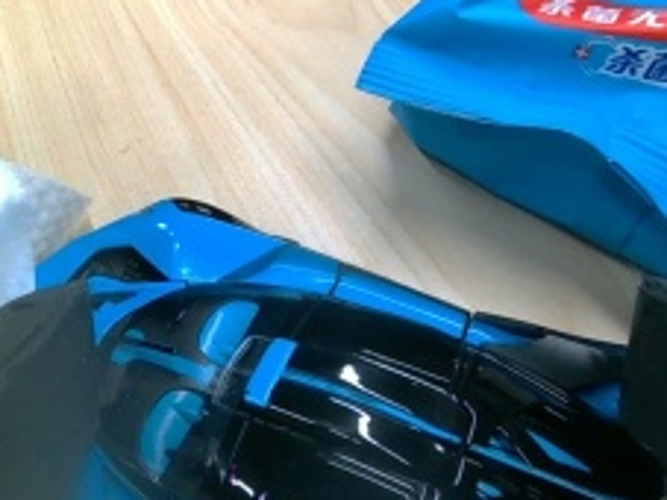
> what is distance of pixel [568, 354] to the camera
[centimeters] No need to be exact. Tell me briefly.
In this image, the depth of pixel [568, 354] is roughly 10 centimeters.
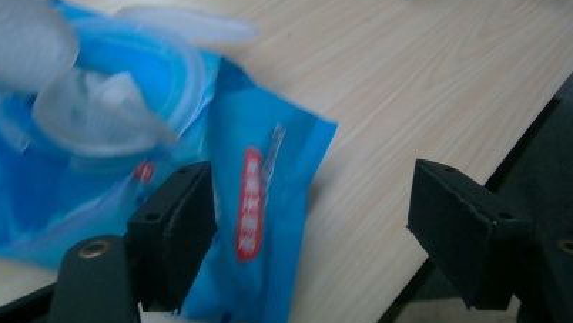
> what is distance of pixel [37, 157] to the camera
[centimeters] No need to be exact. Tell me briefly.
In this image, the depth of pixel [37, 157] is roughly 13 centimeters.
